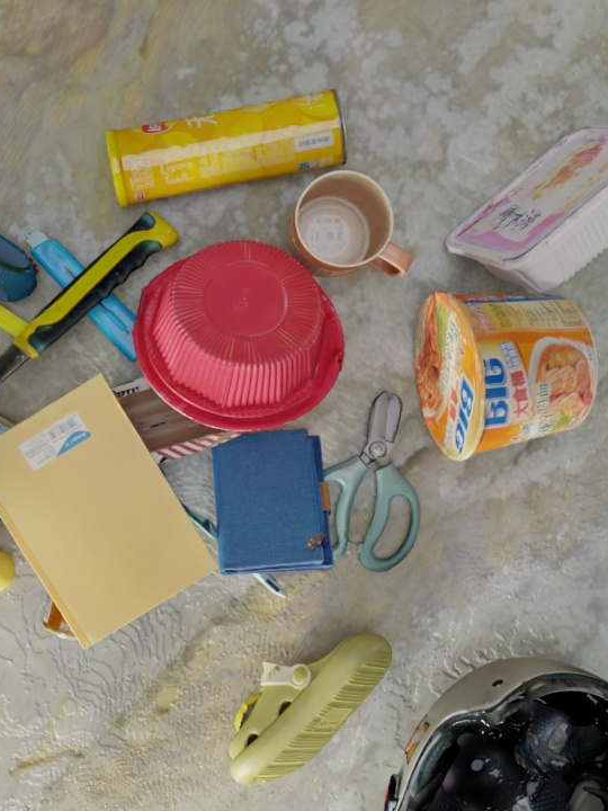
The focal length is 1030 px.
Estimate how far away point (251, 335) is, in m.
0.88
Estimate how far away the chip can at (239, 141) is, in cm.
94.4
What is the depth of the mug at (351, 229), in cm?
92.5
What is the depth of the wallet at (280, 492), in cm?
94.7
